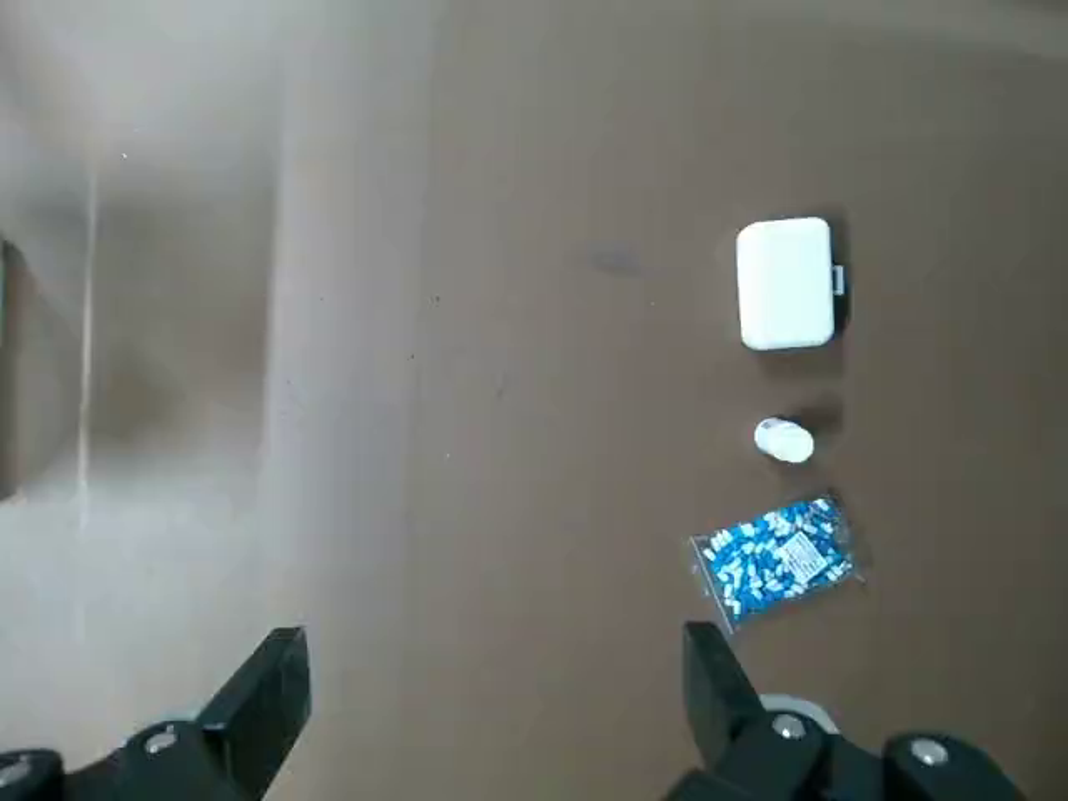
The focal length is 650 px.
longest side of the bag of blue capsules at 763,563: 14.4 cm
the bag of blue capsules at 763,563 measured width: 8.1 cm
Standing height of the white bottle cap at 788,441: 5.7 cm
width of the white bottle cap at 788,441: 3.4 cm
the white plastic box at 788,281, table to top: 3.5 cm
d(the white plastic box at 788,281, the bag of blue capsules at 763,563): 25.3 cm
